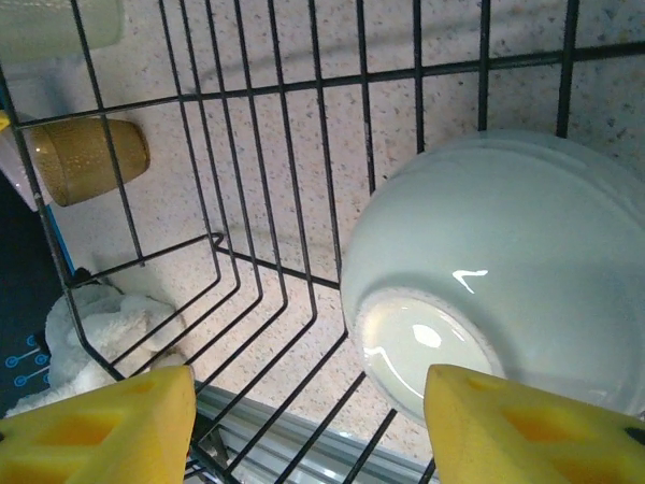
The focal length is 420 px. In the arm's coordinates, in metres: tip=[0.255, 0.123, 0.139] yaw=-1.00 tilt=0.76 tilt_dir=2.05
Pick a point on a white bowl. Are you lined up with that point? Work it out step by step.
White bowl: at (496, 257)
Spot straight below the gripper: (409, 307)
Gap right in the picture ≈ 0.019 m
Gap up in the picture ≈ 0.019 m
Picture right, in the arm's axes = (cos(yaw), sin(yaw)) = (cos(-1.00), sin(-1.00)) = (0.540, -0.841)
Picture up, in the arm's axes = (-sin(yaw), cos(yaw)) = (0.841, 0.540)
Move = gap right * picture right + gap up * picture up = 0.019 * (0.540, -0.841) + 0.019 * (0.841, 0.540) = (0.026, -0.006) m
Target = tip + move = (0.255, 0.123) + (0.026, -0.006) = (0.281, 0.117) m
Length of the move = sqrt(0.026^2 + (-0.006)^2) = 0.027 m
Lined up (within 0.02 m)? 0.027 >= 0.02, so no
